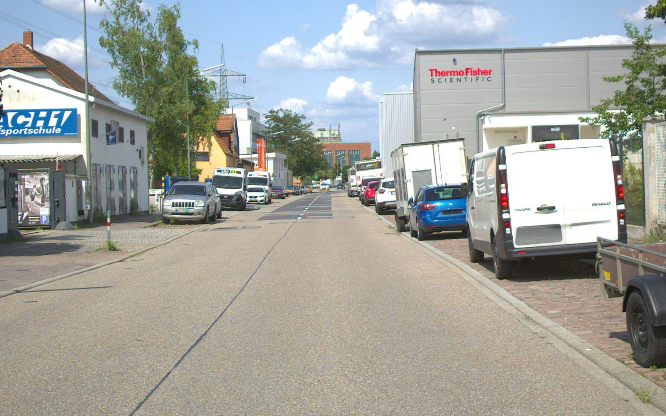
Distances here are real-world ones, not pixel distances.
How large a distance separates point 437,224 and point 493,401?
70.3 feet

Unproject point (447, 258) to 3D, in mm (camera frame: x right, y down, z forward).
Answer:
(2257, 1047, 22919)

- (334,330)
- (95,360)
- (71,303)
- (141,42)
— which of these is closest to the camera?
(95,360)

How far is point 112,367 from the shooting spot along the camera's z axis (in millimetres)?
9920

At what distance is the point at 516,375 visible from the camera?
9.39m

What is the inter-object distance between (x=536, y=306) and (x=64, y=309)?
5.81 meters

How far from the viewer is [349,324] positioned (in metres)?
12.7

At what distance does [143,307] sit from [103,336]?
9.10 feet

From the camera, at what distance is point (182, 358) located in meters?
10.3

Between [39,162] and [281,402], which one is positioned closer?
[281,402]

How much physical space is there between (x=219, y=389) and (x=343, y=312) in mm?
5322

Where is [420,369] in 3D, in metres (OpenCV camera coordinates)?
(0.74, 1.34, 9.74)

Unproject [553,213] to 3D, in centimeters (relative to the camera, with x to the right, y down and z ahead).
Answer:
(317, 13, 1689)

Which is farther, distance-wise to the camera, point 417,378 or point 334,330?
point 334,330

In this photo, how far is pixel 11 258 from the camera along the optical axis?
25307 millimetres

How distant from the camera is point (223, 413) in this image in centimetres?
777

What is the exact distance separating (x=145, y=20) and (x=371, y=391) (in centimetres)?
5926

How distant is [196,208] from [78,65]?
113ft

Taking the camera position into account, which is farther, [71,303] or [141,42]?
[141,42]

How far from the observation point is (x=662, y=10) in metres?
29.1

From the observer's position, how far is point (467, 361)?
1012 centimetres

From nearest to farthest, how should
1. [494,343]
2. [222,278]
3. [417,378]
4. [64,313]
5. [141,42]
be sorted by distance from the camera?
[417,378], [494,343], [64,313], [222,278], [141,42]

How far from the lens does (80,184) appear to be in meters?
40.7
